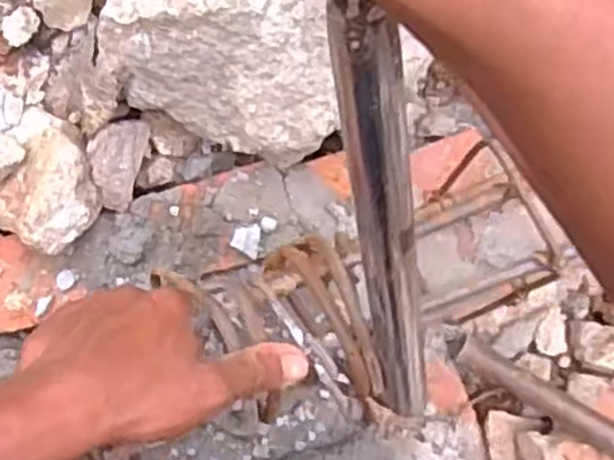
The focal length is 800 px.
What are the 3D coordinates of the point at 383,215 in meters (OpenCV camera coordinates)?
(0.031, -0.007, 0.385)

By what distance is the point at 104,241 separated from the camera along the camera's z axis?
639mm

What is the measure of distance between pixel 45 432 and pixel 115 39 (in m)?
0.314

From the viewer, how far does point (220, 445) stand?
667 mm

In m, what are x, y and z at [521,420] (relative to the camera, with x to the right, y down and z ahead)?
(0.158, 0.146, 0.711)

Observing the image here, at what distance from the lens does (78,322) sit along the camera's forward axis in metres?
0.431

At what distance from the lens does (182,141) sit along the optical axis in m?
0.682

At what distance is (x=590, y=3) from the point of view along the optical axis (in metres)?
0.201

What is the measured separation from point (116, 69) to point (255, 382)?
273mm

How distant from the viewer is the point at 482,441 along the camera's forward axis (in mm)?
701

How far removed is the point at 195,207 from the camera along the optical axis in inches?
26.06

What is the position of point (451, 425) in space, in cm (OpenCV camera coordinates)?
(10.4, 15.1, 69.5)

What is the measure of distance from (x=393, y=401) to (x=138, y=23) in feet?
0.996

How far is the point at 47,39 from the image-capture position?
588 millimetres

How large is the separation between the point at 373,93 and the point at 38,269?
40.0 cm

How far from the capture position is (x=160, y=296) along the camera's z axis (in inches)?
18.06
